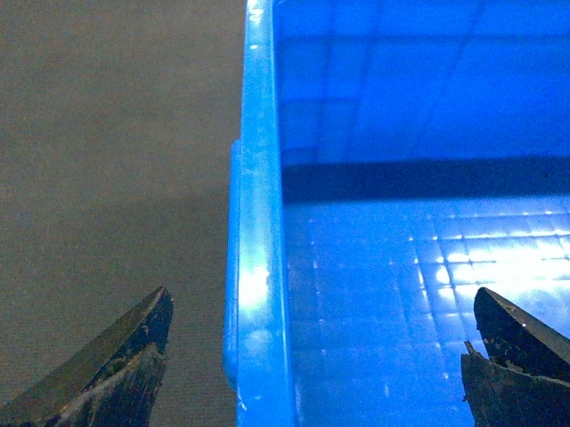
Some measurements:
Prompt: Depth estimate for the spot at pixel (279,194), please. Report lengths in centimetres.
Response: I'd estimate 13.4cm.

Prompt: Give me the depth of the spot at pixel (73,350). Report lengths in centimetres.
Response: It's roughly 25.9cm from the lens.

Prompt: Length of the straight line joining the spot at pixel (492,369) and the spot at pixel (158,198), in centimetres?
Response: About 30.9cm, straight-line.

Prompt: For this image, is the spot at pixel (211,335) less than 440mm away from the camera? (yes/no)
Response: Yes.

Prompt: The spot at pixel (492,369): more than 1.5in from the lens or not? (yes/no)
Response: Yes.

